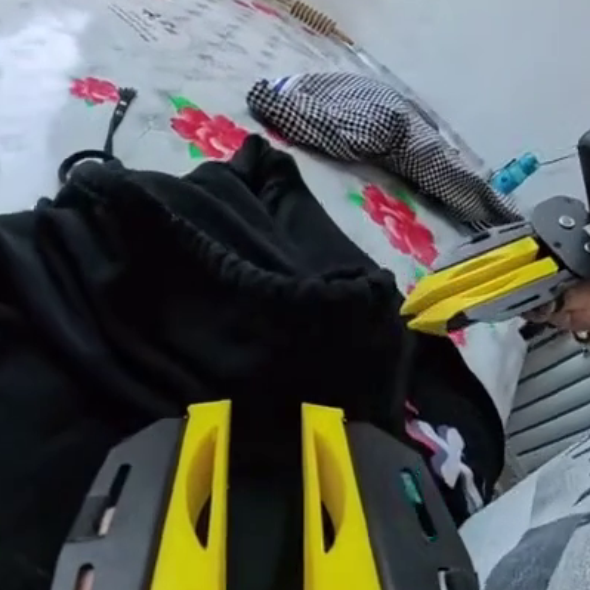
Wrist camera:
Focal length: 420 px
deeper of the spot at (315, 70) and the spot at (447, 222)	the spot at (315, 70)
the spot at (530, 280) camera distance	25.7 centimetres
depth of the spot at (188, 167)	50.3 centimetres
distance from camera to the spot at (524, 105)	142.3 centimetres
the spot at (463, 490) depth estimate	40.6 centimetres
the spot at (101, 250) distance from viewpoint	26.8 centimetres
